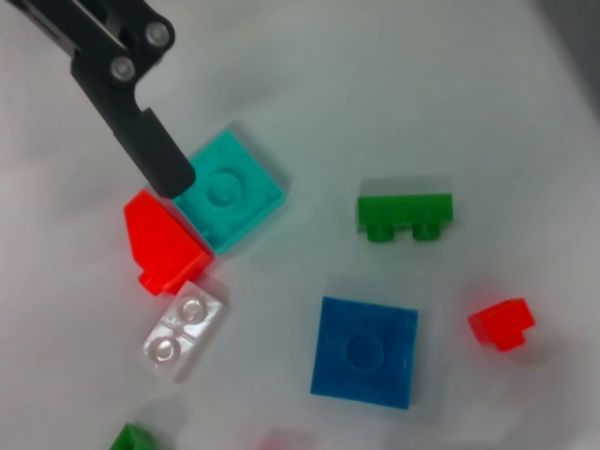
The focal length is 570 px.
The teal block at <230, 190> lies at roughly 0.198 meters from the camera.
The surface at <168, 311> and the surface at <500, 146> are 0.132 meters apart.
The range from the camera to the surface at <548, 178> is 0.206 meters.
The surface at <548, 178> and the teal block at <230, 190> are 0.114 meters apart.
Measured from the camera, the surface at <404, 387> is 0.184 meters away.
